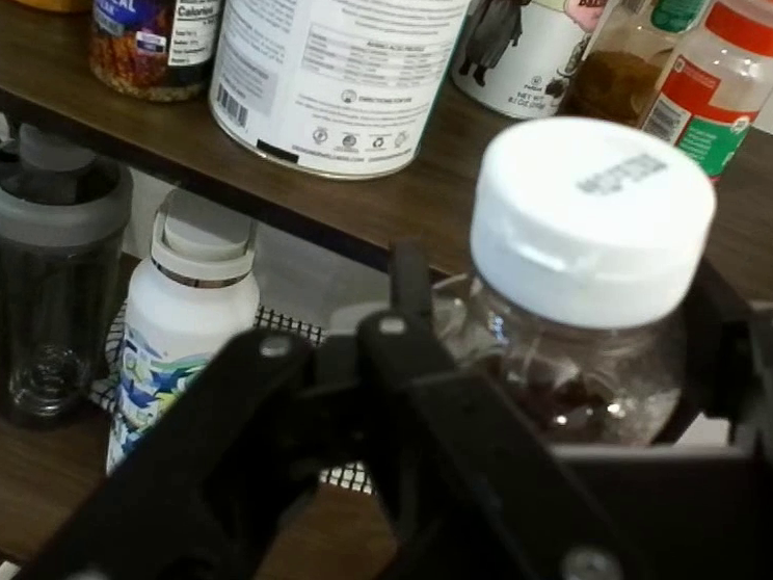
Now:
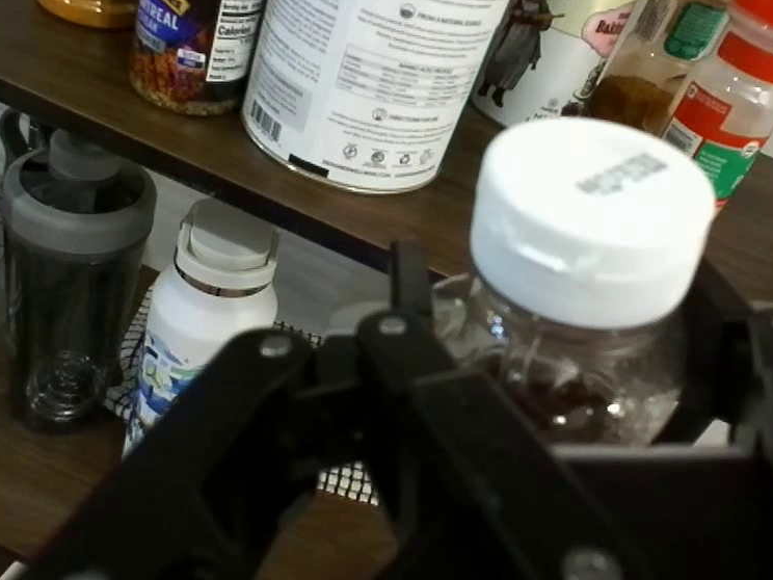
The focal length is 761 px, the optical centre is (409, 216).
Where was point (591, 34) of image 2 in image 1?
[574, 8]
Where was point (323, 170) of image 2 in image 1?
[293, 156]
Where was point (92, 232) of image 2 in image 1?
[68, 224]
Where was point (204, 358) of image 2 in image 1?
[191, 353]
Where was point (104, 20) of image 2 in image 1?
[64, 4]
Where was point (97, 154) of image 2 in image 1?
[66, 145]
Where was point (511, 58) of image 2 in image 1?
[492, 35]
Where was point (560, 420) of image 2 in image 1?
moved
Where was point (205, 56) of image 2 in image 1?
[165, 39]
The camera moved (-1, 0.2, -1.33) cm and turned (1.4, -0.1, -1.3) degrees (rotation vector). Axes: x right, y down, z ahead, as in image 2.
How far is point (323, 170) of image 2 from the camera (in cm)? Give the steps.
Same point in image 1: (293, 156)
Lens distortion: small
Corrected for the turn = (293, 156) rotated by (-1.4, 0.1, 1.3) degrees = (296, 172)
Disparity in x = 296 - 323 = -27 px
Pixels from centre = 296 - 409 = -113 px
Depth = (focal length * move right - pixels from centre * move ahead) / disparity = (761 * (-1) - (-113) * (-1.33)) / (-27) = (-761 - 150.29) / (-27) = -911.29 / (-27) = 33.8 cm
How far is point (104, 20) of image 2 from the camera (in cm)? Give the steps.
Same point in image 1: (64, 4)
Lens distortion: small
Corrected for the turn = (64, 4) rotated by (-1.4, 0.1, 1.3) degrees = (73, 16)
Disparity in x = 73 - 104 = -31 px
Pixels from centre = 73 - 409 = -336 px
Depth = (focal length * move right - pixels from centre * move ahead) / disparity = (761 * (-1) - (-336) * (-1.33)) / (-31) = (-761 - 446.88) / (-31) = -1207.88 / (-31) = 39.0 cm
